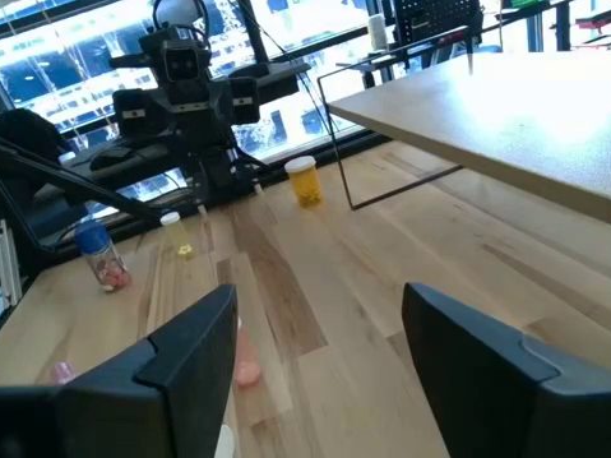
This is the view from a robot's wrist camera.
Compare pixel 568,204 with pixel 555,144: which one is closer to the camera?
pixel 568,204
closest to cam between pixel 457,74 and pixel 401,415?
pixel 401,415
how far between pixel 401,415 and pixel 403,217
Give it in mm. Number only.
278
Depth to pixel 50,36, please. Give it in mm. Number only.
2932
